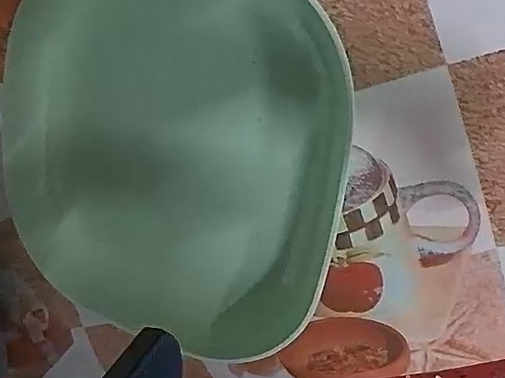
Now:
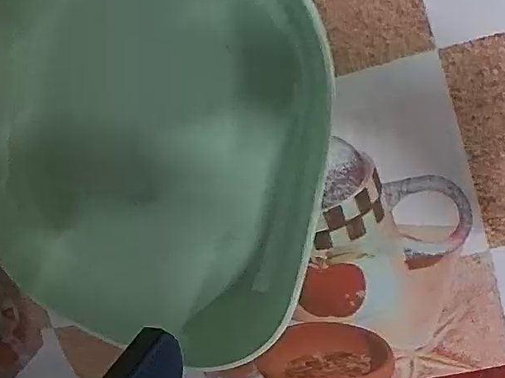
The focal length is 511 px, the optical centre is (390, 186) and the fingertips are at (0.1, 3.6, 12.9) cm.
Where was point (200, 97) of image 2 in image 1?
[227, 110]
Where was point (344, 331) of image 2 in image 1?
[363, 325]
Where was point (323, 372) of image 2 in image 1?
[342, 365]
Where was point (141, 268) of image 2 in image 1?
[173, 268]
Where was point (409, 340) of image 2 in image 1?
[424, 333]
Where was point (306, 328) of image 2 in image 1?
[327, 323]
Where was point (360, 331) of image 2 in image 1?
[377, 325]
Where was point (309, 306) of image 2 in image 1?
[330, 302]
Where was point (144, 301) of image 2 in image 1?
[177, 298]
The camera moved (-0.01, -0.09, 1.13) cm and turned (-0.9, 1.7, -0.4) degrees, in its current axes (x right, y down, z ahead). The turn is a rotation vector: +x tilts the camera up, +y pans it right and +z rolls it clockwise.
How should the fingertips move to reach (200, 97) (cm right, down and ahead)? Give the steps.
Match in image 1: (227, 110)
Lens distortion: too large to triangulate
Depth by eye ≈ 11.8 cm
Right of the camera ≈ -4.7 cm
Down from the camera ≈ -2.2 cm
From the fingertips = (right, down, depth) − fingertips = (-4.7, -2.2, 11.8) − (0.1, 3.6, 12.9) = (-4.8, -5.8, -1.1) cm
Between the fingers? no
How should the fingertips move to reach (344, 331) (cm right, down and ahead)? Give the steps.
Match in image 1: (363, 325)
Lens distortion: small
Without the rotation = (363, 325) rotated by (0.9, -1.7, 0.4) degrees = (347, 316)
Shift in y = 316 − 331 = -15 px
Pixels from centre = 316 − 186 = 130 px
Depth = (focal length × move down − pixels from centre × move ahead) ÷ shift = (511 × (-0.09) − 130 × 1.13) ÷ (-15) = (-45.99 − 146.9) ÷ (-15) = -192.89 ÷ (-15) = 12.9 cm
Right of the camera = (x − centre x) × depth ÷ focal length = (344 − 390) × 12.9 ÷ 511 = -1.2 cm
Down from the camera = (y − centre y) × depth ÷ focal length = (331 − 186) × 12.9 ÷ 511 = 3.7 cm
From the fingertips = (right, down, depth) − fingertips = (-1.2, 3.7, 12.9) − (0.1, 3.6, 12.9) = (-1.3, 0.1, 0.0) cm
Between the fingers? yes
